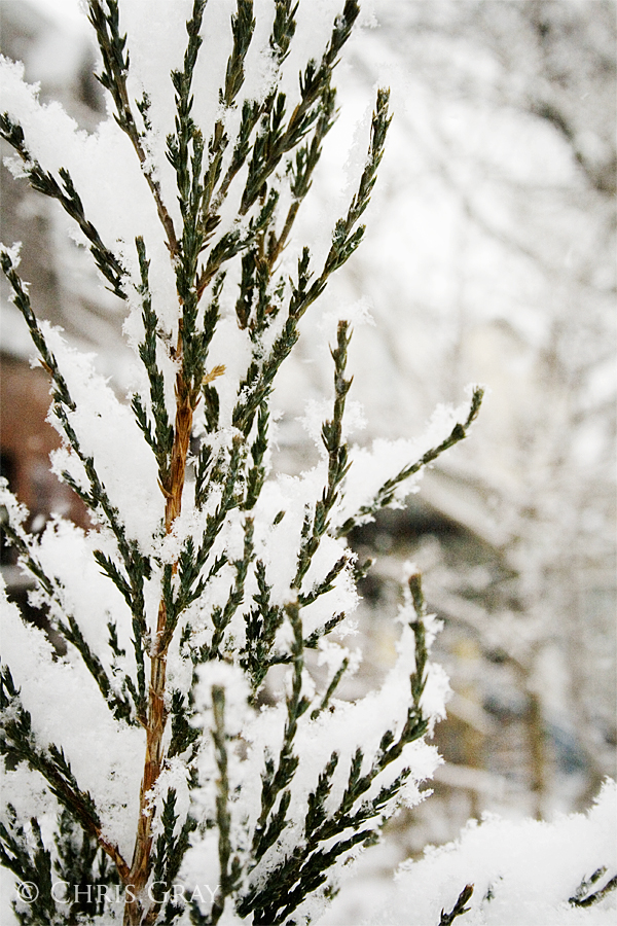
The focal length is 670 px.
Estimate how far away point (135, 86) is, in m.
0.165
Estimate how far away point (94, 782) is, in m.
0.175
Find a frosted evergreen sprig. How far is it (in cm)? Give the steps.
Pixel: (313, 290)
Endpoints: (242, 429), (387, 93)
Size in pixels = √((387 - 242)² + (429 - 93)²) = 366 px
True size ≈ 9.0 cm
Depth = focal length · true size / size in pixels = 670 · 9.0 / 366 = 16.5 cm
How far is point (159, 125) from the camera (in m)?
0.167
